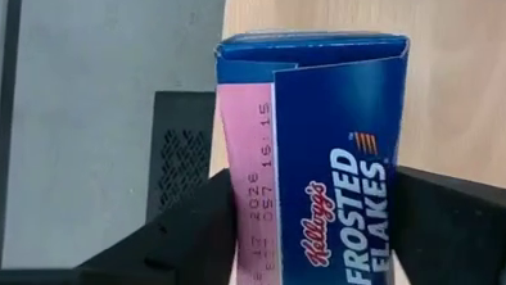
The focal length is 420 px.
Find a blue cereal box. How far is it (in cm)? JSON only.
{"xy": [310, 84], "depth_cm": 8.5}
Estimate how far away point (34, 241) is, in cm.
149.2
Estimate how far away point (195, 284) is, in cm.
6.9
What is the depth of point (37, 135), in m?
1.542
